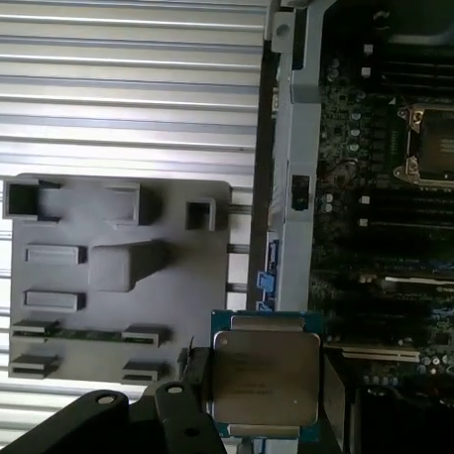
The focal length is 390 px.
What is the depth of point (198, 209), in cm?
36.9
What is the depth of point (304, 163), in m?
0.219
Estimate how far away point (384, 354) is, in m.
0.361
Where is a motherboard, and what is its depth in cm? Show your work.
Location: (418, 188)
Edges: (428, 375), (445, 45)
Size in pixels = √((445 − 428)² + (375 − 45)²) = 330 px
Physical size ≈ 31.0 cm
Distance = focal length × physical size ÷ size in pixels = 390 × 31.0 ÷ 330 = 36.6 cm
